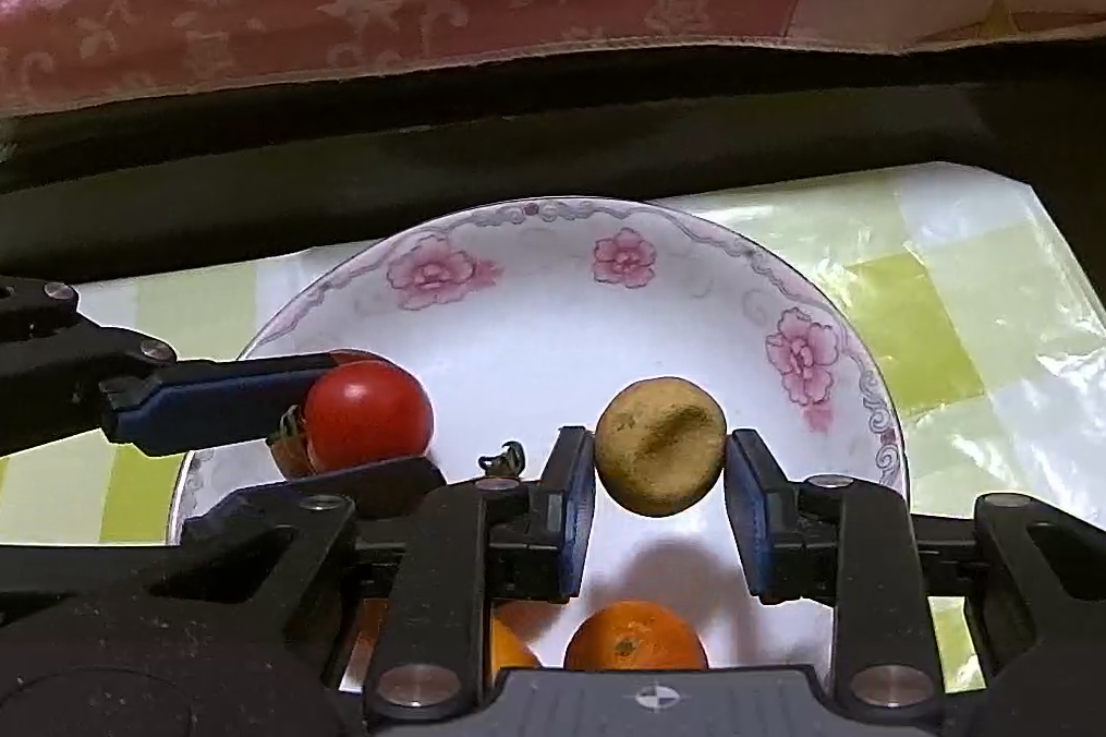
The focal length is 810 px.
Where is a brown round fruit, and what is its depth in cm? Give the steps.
Location: (659, 430)
Opposite edges: (660, 377), (660, 516)
Apparent size = 516 - 377 = 139 px
True size ≈ 2.5 cm
Distance from the camera = focal length × true size / apparent size = 810 × 2.5 / 139 = 14.6 cm
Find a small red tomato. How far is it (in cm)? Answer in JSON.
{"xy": [369, 410], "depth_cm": 15.7}
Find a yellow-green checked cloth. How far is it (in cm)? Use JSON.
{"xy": [1005, 366], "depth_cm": 22.2}
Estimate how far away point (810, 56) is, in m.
0.263
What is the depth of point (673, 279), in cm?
23.3
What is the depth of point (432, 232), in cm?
24.0
